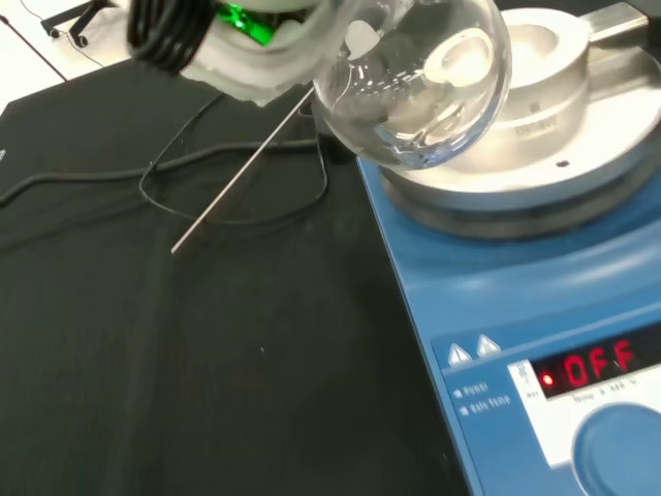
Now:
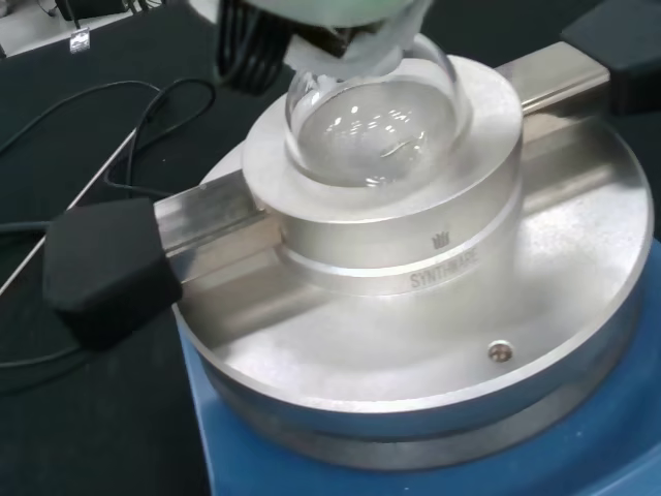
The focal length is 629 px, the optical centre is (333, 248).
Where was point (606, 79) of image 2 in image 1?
[646, 23]
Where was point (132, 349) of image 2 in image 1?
[320, 220]
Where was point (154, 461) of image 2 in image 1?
[338, 278]
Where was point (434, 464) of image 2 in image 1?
[521, 234]
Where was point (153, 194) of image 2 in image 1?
hidden
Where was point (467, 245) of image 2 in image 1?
[550, 112]
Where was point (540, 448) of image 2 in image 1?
[585, 231]
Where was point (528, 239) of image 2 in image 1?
[589, 114]
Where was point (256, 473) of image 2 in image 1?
[417, 246]
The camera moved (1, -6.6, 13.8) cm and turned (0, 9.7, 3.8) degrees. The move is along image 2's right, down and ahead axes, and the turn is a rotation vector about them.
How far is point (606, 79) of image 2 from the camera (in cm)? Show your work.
In image 1: (646, 23)
Lens distortion: small
Corrected for the turn = (646, 23) rotated by (0, -9.7, -3.8) degrees = (508, 22)
Disparity in x = 508 − 606 = -98 px
Pixels from centre = 508 − 333 = 175 px
Depth = (focal length × move right − pixels from centre × move ahead) / disparity = (629 × 1 − 175 × 13.8) / (-98) = (629 − 2415) / (-98) = -1786 / (-98) = 18.2 cm
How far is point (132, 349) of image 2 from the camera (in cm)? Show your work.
In image 1: (320, 220)
Lens distortion: small
Corrected for the turn = (320, 220) rotated by (0, -9.7, -3.8) degrees = (210, 224)
Disparity in y = 224 − 349 = -125 px
Pixels from centre = 224 − 248 = -24 px
Depth = (focal length × move down − pixels from centre × move ahead) / disparity = (629 × (-6.6) − (-24) × 13.8) / (-125) = (-4151.4 − (-331.2)) / (-125) = -3820.2 / (-125) = 30.6 cm
